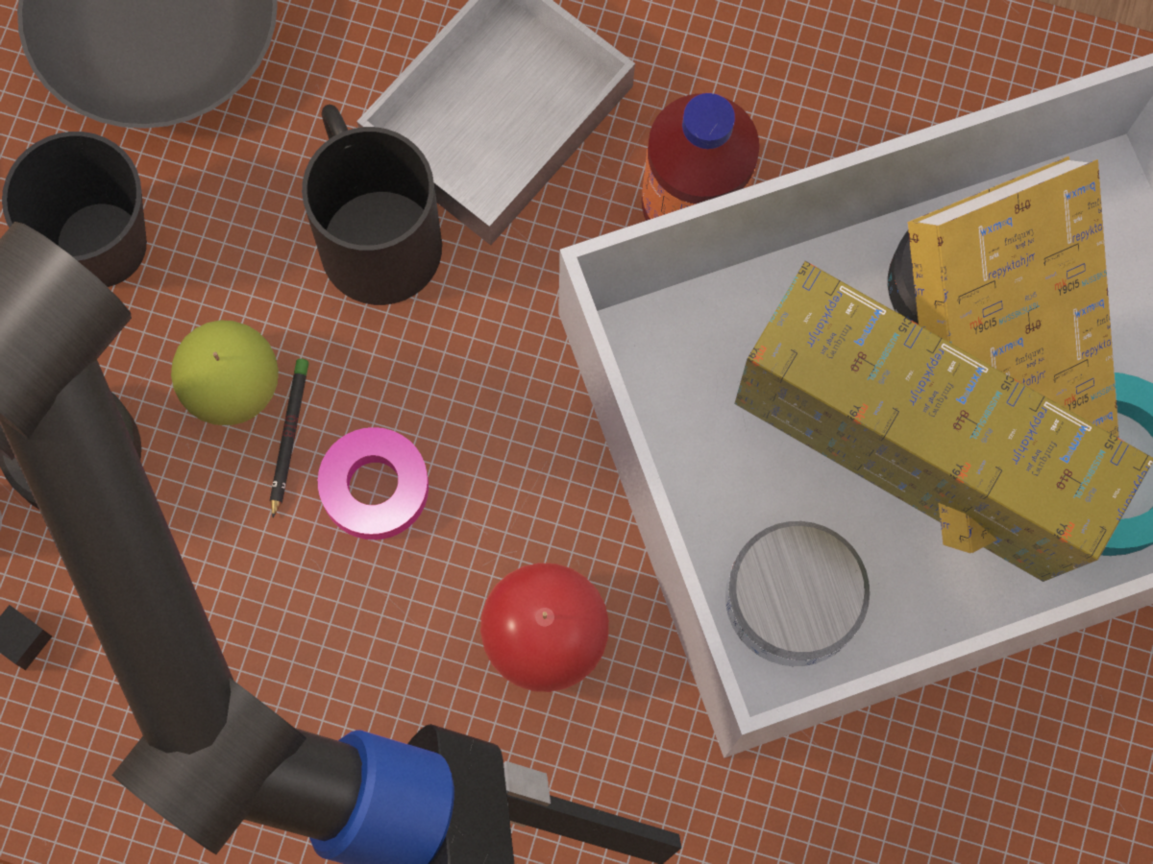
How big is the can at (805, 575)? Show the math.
Physical size ≈ 8.8 cm
Endpoints: (765, 658), (829, 529)
Apparent size = √((829 - 765)² + (658 - 529)²) = 144 px
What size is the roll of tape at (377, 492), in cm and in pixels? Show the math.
Physical size ≈ 7.0 cm
Endpoints: (351, 432), (395, 534)
Apparent size = √((395 - 351)² + (534 - 432)²) = 111 px
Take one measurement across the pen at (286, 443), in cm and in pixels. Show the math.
Physical size ≈ 10.2 cm
Endpoints: (273, 517), (303, 359)
Apparent size = √((303 - 273)² + (517 - 359)²) = 161 px
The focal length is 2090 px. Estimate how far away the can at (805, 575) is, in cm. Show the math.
Distance from the camera = focal length · physical size / apparent size = 2090 · 8.8 / 144 = 127.7 cm
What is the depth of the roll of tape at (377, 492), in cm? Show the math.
Distance from the camera = focal length · physical size / apparent size = 2090 · 7.0 / 111 = 131.8 cm
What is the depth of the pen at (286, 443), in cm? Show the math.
Distance from the camera = focal length · physical size / apparent size = 2090 · 10.2 / 161 = 132.4 cm
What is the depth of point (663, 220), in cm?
122.9
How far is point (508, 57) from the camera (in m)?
1.381
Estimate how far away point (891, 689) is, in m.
1.218
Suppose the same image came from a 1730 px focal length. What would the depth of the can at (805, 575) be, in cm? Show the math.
Distance from the camera = focal length · physical size / apparent size = 1730 · 8.8 / 144 = 105.7 cm
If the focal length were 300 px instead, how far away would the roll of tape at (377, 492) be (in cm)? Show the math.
Distance from the camera = focal length · physical size / apparent size = 300 · 7.0 / 111 = 18.9 cm
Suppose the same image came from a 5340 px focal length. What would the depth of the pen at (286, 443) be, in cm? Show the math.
Distance from the camera = focal length · physical size / apparent size = 5340 · 10.2 / 161 = 338.3 cm
